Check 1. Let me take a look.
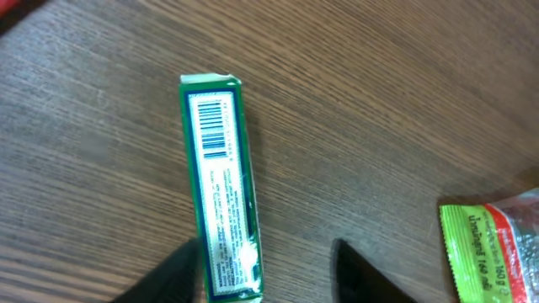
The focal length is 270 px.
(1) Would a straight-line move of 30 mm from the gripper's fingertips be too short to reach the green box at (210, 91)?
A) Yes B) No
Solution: A) Yes
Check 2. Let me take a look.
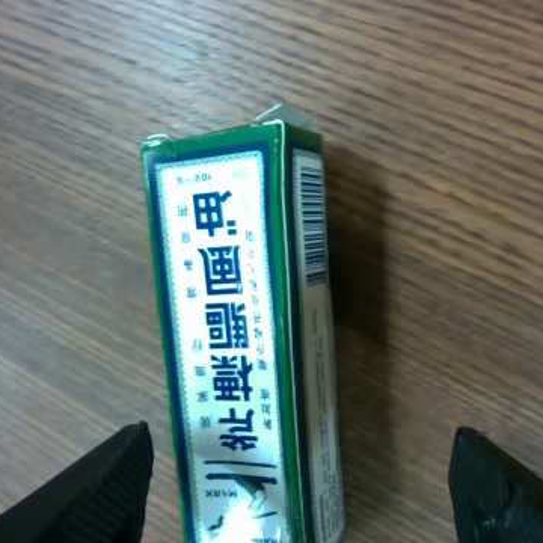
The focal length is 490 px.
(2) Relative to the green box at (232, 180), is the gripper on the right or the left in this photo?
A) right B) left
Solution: A) right
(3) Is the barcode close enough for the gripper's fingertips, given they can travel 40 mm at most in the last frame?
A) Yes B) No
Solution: B) No
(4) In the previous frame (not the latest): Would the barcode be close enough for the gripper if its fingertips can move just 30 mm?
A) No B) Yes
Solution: A) No
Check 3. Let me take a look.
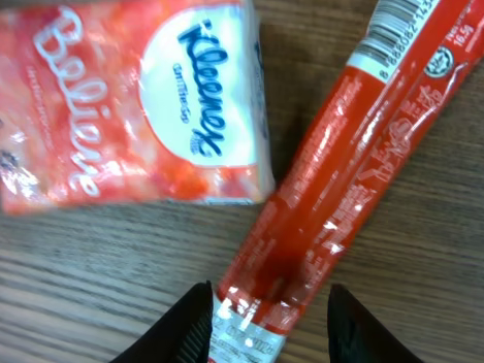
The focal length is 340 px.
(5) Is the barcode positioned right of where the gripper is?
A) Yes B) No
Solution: A) Yes
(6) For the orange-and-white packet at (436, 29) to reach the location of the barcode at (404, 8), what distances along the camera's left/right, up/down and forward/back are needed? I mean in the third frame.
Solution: Left: 8 mm, up: 6 mm, forward: 1 mm
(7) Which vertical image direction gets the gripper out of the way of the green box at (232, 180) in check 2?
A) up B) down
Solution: B) down
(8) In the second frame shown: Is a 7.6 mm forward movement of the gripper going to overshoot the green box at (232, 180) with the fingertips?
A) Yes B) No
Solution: B) No
